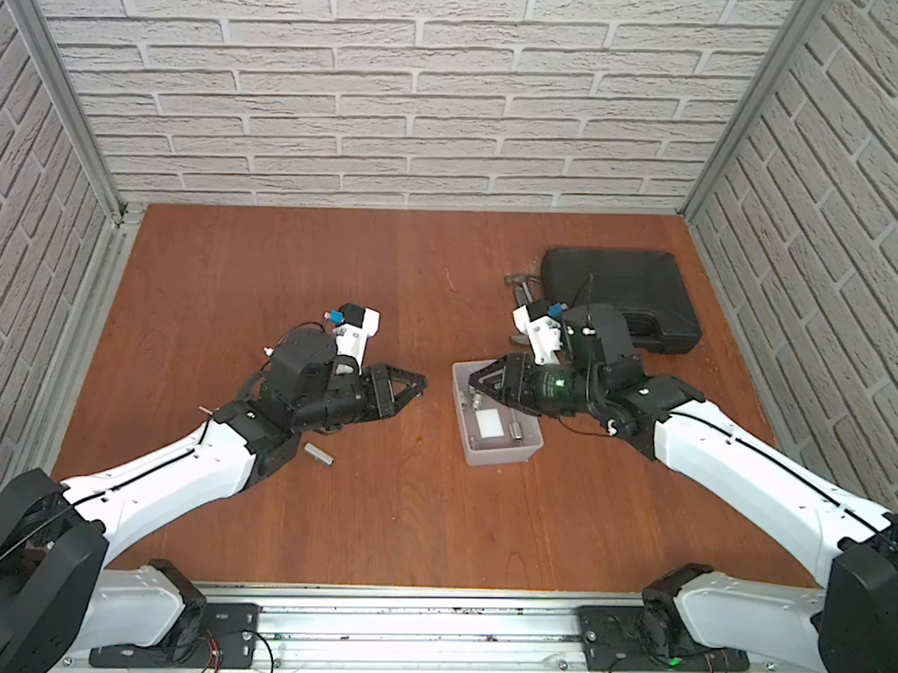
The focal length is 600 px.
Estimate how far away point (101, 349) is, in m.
1.025
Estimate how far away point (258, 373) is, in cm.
66.3
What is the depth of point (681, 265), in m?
1.152
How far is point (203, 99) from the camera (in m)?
1.072
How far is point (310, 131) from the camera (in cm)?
112.7
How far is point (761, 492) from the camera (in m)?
0.492
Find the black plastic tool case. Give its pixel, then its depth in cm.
(575, 280), 106.7 cm
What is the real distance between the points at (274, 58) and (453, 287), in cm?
50.9
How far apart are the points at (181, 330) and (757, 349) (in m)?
1.014
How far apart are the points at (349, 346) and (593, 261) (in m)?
0.541
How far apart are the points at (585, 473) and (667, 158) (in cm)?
64.0
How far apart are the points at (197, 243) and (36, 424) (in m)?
0.416
